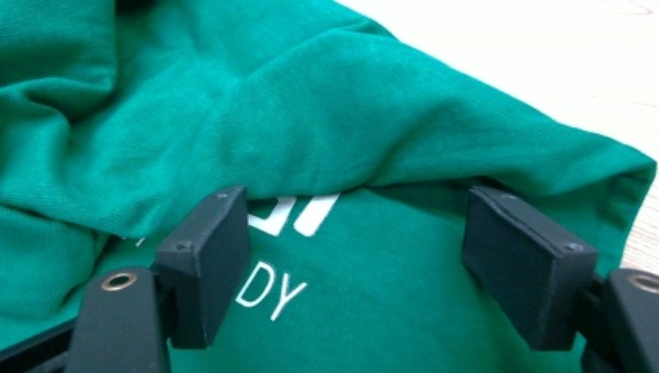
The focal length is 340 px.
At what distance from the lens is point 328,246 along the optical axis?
10.5 cm

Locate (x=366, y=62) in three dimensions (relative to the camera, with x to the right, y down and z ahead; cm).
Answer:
(1.1, -3.8, 10.3)

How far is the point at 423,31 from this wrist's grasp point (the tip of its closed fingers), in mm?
100

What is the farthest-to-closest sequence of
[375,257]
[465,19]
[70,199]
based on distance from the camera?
[465,19], [375,257], [70,199]

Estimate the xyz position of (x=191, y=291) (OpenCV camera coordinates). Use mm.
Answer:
(-26, 20, 64)

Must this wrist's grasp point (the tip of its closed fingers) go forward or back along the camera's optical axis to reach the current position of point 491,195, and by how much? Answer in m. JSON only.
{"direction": "back", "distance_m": 0.030}

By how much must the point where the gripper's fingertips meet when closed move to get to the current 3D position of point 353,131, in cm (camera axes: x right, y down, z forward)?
(-0.1, -2.3, -0.8)

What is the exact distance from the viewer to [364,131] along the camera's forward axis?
10.3 centimetres

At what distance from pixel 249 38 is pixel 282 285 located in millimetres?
84

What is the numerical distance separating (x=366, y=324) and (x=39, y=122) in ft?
0.343

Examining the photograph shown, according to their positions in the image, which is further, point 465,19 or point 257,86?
point 465,19

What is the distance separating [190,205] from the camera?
0.285ft

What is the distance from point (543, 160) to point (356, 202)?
54 millimetres

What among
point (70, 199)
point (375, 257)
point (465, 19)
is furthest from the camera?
point (465, 19)

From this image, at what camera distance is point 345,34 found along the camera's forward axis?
0.312 feet

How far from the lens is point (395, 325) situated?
0.309ft

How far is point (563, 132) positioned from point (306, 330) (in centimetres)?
8.7

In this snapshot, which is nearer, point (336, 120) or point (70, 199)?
point (70, 199)

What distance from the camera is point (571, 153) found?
0.083m

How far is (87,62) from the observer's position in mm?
103

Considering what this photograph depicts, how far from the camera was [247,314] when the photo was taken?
9.5 centimetres

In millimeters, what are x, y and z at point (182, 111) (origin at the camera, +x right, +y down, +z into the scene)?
(-44, -23, 102)

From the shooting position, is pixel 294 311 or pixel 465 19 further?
pixel 465 19

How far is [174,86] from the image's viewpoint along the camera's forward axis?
0.369 ft

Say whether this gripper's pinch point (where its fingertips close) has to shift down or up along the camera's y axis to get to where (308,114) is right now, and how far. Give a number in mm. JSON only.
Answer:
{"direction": "up", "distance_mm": 29}

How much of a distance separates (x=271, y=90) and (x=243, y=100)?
0.045ft

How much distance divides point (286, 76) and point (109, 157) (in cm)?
5.6
